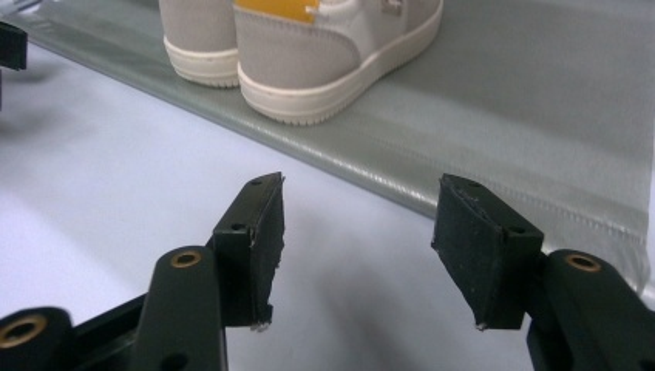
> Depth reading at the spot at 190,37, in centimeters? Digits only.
17.6
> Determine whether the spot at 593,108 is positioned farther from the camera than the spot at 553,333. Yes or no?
Yes
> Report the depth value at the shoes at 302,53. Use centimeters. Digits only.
14.7
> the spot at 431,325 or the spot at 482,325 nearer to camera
spot at 482,325
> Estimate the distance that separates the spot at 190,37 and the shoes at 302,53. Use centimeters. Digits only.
7.0
